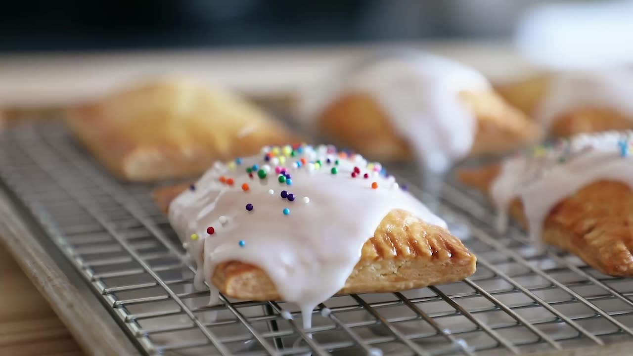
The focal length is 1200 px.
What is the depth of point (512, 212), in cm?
43.7
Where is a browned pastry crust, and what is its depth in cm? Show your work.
Pixel: (377, 264)
Edge pixels: (164, 211), (475, 259)
Apparent size = √((475 - 164)² + (259 - 211)²) = 315 px
True size ≈ 9.5 cm
Distance from the camera = focal length × true size / apparent size = 1200 × 9.5 / 315 = 36.2 cm
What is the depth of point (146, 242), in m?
0.410
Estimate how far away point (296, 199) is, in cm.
37.1
